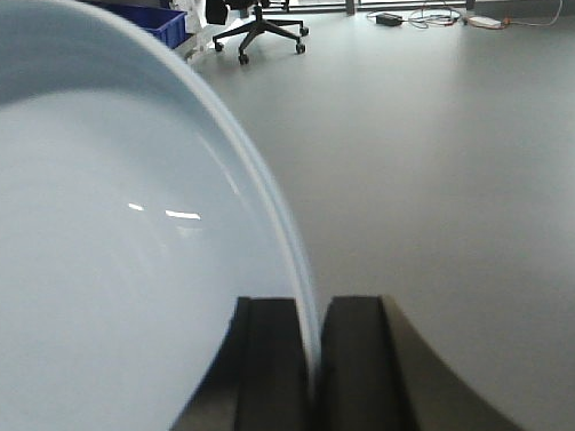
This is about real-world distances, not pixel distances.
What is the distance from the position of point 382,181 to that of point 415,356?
1977 millimetres

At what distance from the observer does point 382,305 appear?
11.5 cm

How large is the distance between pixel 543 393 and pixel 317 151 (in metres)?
1.32

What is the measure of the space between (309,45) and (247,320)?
3.54 m

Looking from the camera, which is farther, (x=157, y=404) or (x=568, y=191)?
(x=568, y=191)

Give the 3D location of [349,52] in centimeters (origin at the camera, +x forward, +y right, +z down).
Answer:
(328.3, 36.4, -97.1)

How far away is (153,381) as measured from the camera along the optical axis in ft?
0.50

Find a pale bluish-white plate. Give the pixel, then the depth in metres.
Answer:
(95, 271), 0.157 metres

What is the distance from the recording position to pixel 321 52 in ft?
10.96

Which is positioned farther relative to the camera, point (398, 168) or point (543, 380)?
point (398, 168)

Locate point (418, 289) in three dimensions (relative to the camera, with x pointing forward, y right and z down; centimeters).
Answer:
(154.7, 36.0, 20.3)

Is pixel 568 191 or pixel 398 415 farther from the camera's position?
pixel 568 191

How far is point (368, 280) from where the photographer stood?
1607 millimetres

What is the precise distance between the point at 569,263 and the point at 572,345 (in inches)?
12.12

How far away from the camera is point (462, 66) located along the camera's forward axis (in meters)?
2.87

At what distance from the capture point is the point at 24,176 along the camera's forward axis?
162 mm

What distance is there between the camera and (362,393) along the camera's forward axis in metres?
0.09

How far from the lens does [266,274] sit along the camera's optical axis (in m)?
0.14
